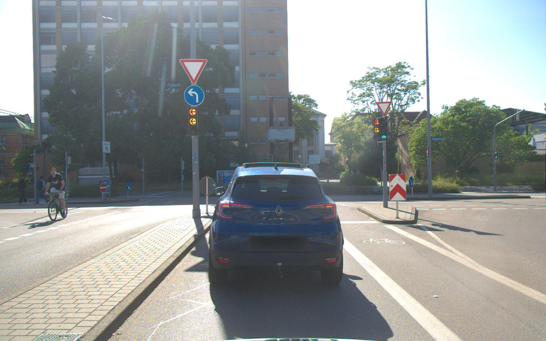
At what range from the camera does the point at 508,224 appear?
1276cm

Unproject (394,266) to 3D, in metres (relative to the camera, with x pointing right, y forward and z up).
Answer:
(1.87, 7.37, -1.51)

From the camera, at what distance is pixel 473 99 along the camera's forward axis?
156ft

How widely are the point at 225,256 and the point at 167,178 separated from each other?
52.7m

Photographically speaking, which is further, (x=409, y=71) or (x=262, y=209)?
(x=409, y=71)

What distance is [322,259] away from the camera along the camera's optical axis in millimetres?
5688

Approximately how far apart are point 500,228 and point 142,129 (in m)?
43.8

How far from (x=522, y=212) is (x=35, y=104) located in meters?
80.1

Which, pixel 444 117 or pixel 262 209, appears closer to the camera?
pixel 262 209

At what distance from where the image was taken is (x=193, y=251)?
855 cm

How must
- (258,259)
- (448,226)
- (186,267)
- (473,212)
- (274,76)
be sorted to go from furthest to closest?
1. (274,76)
2. (473,212)
3. (448,226)
4. (186,267)
5. (258,259)

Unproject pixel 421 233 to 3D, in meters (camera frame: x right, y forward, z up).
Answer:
(3.54, 11.26, -1.53)

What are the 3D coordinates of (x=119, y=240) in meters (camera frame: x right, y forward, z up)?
(-3.47, 10.09, -1.52)

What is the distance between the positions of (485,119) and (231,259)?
4123 cm

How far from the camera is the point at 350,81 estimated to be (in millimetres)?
68544

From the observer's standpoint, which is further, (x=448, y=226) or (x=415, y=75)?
(x=415, y=75)

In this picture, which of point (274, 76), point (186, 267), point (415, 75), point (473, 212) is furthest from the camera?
point (274, 76)

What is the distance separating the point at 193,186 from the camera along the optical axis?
166 feet

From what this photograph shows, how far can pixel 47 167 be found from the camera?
66.0m

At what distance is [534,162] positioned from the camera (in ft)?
186

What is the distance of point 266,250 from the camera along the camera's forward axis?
5633 millimetres

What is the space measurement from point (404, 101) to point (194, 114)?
30.6 metres

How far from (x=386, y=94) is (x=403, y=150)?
9176mm
